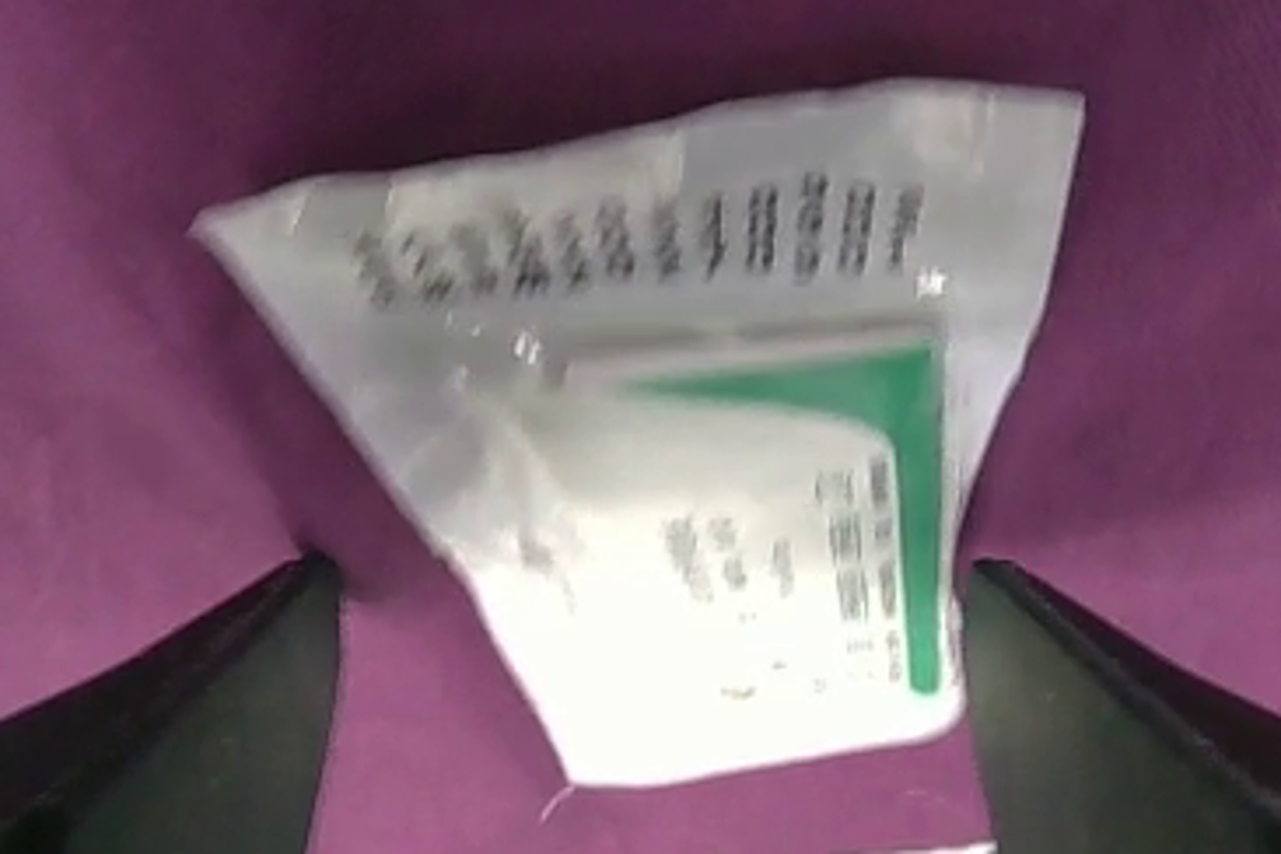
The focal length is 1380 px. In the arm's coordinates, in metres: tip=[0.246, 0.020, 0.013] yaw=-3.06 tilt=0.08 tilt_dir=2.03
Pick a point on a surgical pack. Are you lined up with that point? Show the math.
Surgical pack: at (722, 512)
Going straight down, the gripper lands at: (648, 568)
Gap right in the image ≈ 0.008 m
Gap up in the image ≈ 0.012 m
Image right, in the arm's axes = (cos(yaw), sin(yaw)) = (cos(-3.06), sin(-3.06)) = (-0.997, -0.082)
Image up, in the arm's axes = (-sin(yaw), cos(yaw)) = (0.082, -0.997)
Move = gap right * image right + gap up * image up = 0.008 * (-0.997, -0.082) + 0.012 * (0.082, -0.997) = (-0.007, -0.013) m
Target = tip + move = (0.246, 0.020) + (-0.007, -0.013) = (0.239, 0.007) m
Length of the move = sqrt((-0.007)^2 + (-0.013)^2) = 0.015 m
Lined up (within 0.02 m)? 0.015 < 0.02, so yes
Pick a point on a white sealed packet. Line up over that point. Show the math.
White sealed packet: at (670, 460)
Going straight down, the gripper lands at: (648, 568)
Gap right in the image ≈ 0.002 m
Gap up in the image ≈ 0.022 m
Image right, in the arm's axes = (cos(yaw), sin(yaw)) = (cos(-3.06), sin(-3.06)) = (-0.997, -0.082)
Image up, in the arm's axes = (-sin(yaw), cos(yaw)) = (0.082, -0.997)
Move = gap right * image right + gap up * image up = 0.002 * (-0.997, -0.082) + 0.022 * (0.082, -0.997) = (0.000, -0.022) m
Target = tip + move = (0.246, 0.020) + (0.000, -0.022) = (0.246, -0.002) m
Length of the move = sqrt(0.000^2 + (-0.022)^2) = 0.022 m
Already lined up (within 0.02 m)? 0.022 >= 0.02, so no
